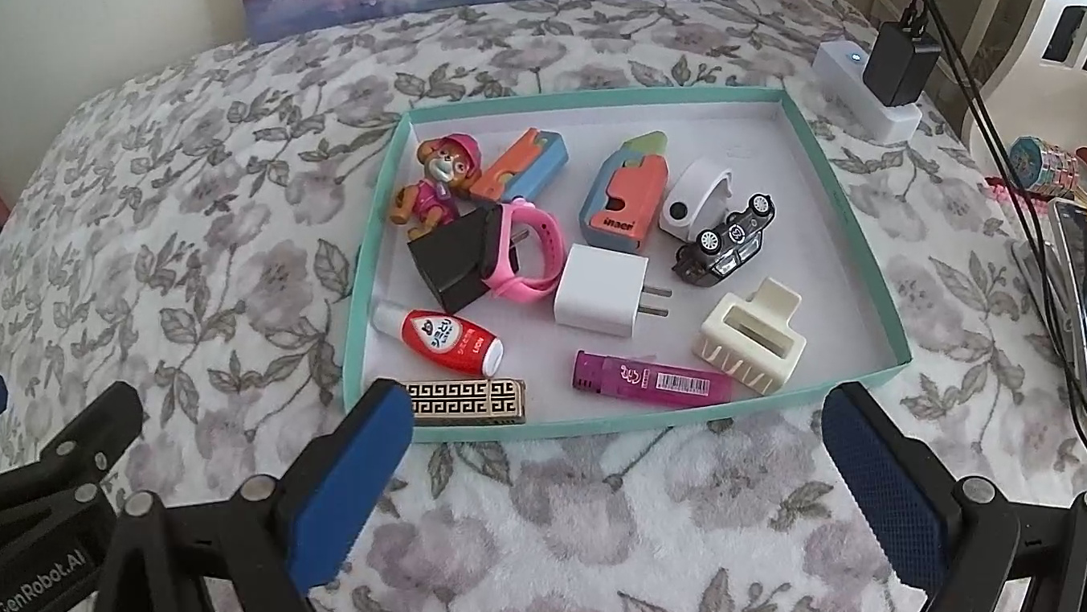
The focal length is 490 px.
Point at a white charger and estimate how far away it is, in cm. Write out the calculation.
Location: (602, 290)
Endpoints: (606, 333), (622, 252)
Apparent size = √((622 - 606)² + (333 - 252)²) = 83 px
Physical size ≈ 4.4 cm
Depth = focal length × physical size / apparent size = 490 × 4.4 / 83 = 26.0 cm
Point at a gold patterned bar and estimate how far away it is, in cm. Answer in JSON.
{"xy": [441, 403], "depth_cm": 22.5}
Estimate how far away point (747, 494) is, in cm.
21.7
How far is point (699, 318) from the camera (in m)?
0.27
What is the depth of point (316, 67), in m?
0.44
